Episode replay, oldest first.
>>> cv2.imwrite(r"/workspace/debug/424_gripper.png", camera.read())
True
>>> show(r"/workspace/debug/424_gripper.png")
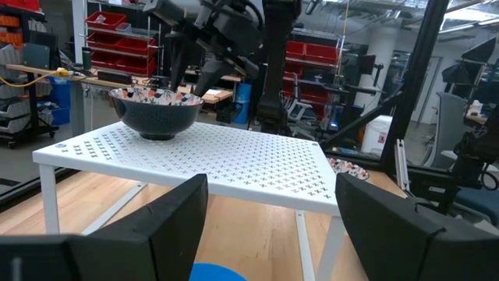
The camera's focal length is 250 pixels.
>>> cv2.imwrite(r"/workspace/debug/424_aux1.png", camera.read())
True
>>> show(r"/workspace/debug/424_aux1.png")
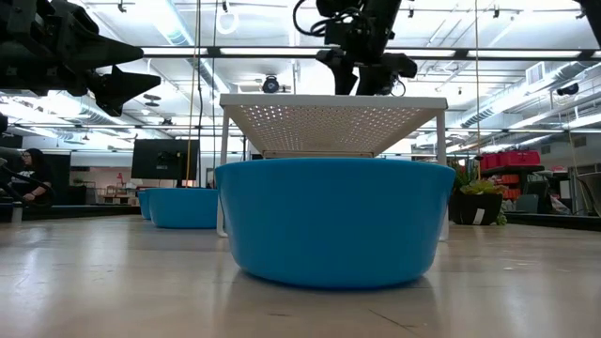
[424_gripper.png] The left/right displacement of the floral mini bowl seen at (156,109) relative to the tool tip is 12.0 centimetres left.
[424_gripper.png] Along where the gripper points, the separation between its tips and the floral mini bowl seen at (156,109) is 18.7 centimetres.
